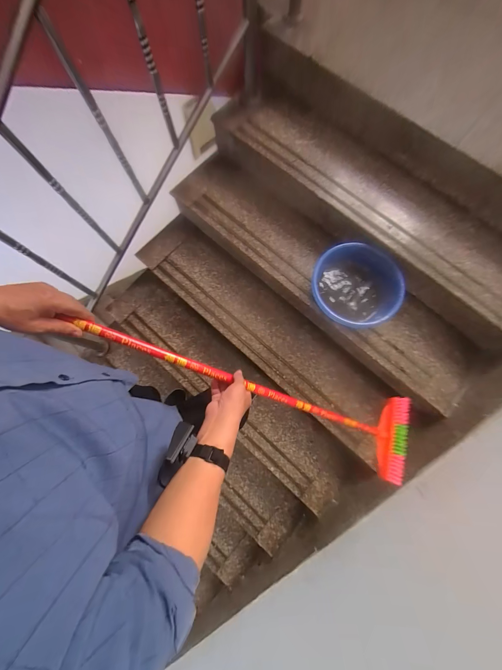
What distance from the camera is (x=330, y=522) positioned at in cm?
97.5

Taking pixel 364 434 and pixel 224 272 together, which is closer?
pixel 364 434

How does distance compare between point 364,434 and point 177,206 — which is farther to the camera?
point 177,206

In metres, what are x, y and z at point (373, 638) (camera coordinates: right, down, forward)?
(0.323, 0.799, 0.644)

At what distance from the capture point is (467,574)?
2.243ft

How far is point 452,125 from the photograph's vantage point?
0.779 metres

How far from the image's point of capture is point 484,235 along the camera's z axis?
32.39 inches

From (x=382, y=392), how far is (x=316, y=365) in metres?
0.305

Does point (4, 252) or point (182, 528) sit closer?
point (182, 528)

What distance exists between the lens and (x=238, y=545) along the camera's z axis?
122.8 centimetres

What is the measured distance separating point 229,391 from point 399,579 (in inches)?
32.84

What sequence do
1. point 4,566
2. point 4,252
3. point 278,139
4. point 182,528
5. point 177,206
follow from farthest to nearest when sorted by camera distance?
point 177,206
point 278,139
point 4,252
point 182,528
point 4,566

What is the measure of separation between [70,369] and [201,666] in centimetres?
96.9

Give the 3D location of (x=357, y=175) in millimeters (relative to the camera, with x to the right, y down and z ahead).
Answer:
(395, -592, 906)

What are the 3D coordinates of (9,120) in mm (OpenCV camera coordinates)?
(-653, -581, 662)

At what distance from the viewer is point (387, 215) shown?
2.823ft

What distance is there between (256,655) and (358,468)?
64.8cm

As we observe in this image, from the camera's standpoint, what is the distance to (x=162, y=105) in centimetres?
75.0

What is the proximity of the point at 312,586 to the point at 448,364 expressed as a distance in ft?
3.018

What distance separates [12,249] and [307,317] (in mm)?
1006

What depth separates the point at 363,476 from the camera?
3.333ft

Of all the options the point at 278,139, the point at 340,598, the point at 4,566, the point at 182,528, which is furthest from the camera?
the point at 278,139

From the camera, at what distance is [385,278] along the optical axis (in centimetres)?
89.2
